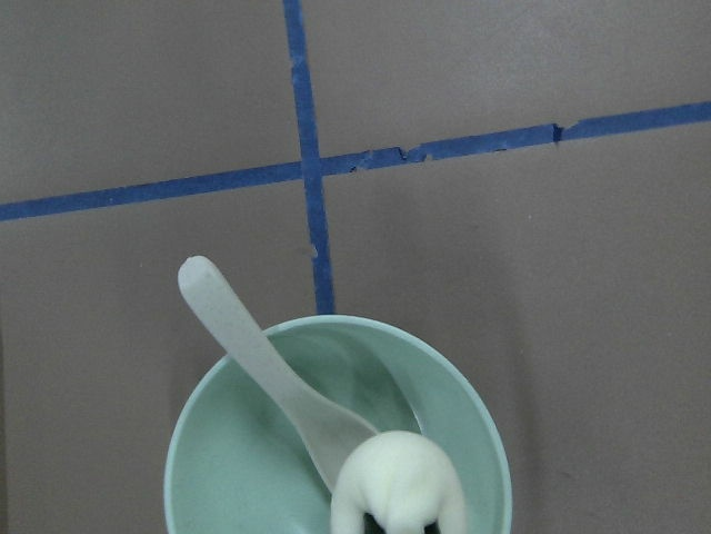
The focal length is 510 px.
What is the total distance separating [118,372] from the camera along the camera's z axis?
10.77 inches

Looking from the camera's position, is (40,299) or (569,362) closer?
(569,362)

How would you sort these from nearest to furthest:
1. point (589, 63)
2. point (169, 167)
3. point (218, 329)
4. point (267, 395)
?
1. point (218, 329)
2. point (267, 395)
3. point (589, 63)
4. point (169, 167)

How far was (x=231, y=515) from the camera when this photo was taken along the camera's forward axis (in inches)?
8.90

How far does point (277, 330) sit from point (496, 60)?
6.99 inches

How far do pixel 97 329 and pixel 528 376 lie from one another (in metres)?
0.23

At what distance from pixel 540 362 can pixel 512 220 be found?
7.0 cm

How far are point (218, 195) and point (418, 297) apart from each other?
0.12 m

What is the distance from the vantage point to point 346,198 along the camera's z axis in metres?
0.27

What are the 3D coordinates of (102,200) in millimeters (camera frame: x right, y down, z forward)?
(-141, -36, 285)

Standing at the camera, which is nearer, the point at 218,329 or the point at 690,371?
the point at 218,329

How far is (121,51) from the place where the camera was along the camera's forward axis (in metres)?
0.29

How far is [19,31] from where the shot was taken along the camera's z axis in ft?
0.99

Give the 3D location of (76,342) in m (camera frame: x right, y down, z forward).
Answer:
(-0.152, 0.042, 0.278)

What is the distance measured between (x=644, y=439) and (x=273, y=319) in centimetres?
18.7

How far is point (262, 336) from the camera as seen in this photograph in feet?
0.68

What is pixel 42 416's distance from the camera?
0.28m

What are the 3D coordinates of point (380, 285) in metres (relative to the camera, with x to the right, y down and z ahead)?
(0.012, 0.010, 0.261)

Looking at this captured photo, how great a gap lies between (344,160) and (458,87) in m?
0.07

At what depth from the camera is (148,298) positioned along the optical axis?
10.85 inches

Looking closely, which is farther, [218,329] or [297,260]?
[297,260]

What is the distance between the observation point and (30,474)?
0.27 m

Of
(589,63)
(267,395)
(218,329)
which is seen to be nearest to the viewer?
(218,329)
